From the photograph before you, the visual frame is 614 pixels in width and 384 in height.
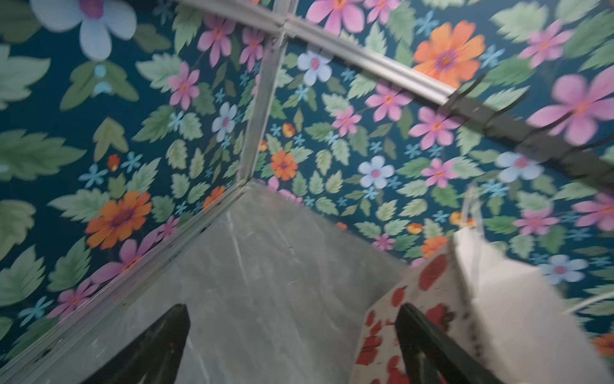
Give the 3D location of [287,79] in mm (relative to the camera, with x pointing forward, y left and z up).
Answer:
(547, 20, 277)

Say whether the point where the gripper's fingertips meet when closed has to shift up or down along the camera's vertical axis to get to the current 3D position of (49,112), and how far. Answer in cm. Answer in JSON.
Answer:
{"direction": "up", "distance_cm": 12.8}

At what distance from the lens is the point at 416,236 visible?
0.621 meters

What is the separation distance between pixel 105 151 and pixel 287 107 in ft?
1.350

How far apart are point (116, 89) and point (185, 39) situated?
12.1 cm

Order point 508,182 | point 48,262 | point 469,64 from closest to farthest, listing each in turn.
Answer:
point 48,262
point 469,64
point 508,182

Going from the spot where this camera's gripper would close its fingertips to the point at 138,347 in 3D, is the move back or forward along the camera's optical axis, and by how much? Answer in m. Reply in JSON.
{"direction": "back", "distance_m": 0.027}

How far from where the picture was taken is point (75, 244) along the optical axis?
295 millimetres

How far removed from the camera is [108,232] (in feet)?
1.102

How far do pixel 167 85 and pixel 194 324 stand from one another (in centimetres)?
34.4

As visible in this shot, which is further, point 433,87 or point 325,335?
point 433,87

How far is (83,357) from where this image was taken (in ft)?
0.879

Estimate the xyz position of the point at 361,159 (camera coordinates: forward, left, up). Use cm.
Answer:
(57.7, -18.0, 8.9)

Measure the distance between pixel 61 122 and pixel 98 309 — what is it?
0.255 meters

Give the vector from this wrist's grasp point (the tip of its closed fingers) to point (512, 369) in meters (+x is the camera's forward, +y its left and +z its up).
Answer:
(0.062, -0.161, -0.068)

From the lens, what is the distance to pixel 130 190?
0.342 meters

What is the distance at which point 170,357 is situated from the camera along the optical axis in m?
0.082

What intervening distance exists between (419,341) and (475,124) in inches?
21.86

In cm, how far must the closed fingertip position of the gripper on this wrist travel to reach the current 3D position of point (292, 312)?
33.8

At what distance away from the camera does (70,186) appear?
0.850ft

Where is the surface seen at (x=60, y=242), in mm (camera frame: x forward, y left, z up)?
(276, 303, -57)

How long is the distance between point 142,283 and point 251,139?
0.420 m

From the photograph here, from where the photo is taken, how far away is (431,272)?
300 millimetres

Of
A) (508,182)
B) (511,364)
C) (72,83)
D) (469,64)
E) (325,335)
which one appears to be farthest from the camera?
(508,182)

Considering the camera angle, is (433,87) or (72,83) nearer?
(72,83)

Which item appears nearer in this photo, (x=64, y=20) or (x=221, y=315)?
(x=64, y=20)

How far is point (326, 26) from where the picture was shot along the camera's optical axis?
0.467 m
